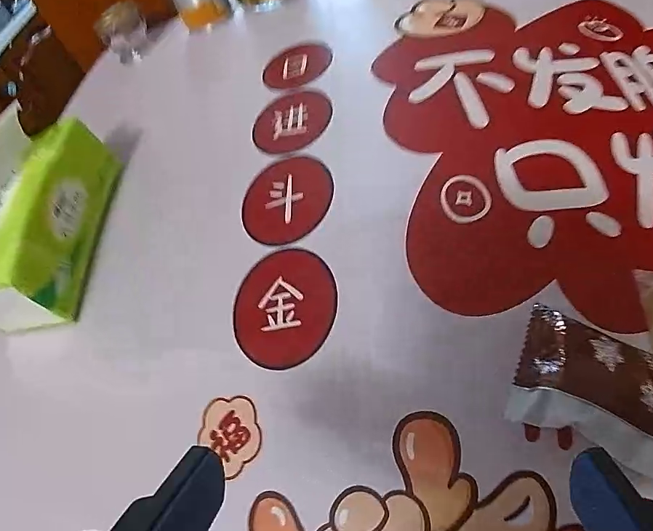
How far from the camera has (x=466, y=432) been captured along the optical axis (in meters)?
0.16

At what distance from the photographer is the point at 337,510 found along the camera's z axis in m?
0.16

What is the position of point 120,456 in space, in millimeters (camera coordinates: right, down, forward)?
(-111, 94, 200)

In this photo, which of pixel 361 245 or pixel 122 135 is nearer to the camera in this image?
pixel 361 245

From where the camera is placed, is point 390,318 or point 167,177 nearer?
point 390,318

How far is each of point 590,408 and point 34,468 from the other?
302mm

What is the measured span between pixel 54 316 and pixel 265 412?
15.7 cm

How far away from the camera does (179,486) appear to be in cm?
8.7

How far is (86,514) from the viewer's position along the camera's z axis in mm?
191

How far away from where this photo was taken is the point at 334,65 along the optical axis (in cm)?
29.9

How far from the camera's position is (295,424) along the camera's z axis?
0.599 feet

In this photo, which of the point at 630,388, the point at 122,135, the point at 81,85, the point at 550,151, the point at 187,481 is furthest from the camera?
the point at 81,85

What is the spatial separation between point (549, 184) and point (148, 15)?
47.0 cm

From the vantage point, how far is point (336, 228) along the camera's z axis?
22.5 centimetres

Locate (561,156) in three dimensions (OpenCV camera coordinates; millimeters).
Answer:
(122, -62, 211)

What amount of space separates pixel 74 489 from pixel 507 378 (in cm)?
23.4

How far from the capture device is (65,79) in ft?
1.92

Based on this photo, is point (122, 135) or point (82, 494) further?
point (122, 135)

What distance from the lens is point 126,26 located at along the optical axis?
39.2 cm

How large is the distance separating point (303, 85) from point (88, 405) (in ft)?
0.80

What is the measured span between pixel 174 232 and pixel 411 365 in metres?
0.16

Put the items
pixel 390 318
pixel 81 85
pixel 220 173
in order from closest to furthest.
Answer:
pixel 390 318 → pixel 220 173 → pixel 81 85

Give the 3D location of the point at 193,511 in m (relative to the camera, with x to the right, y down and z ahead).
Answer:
(-0.033, 0.055, 0.089)
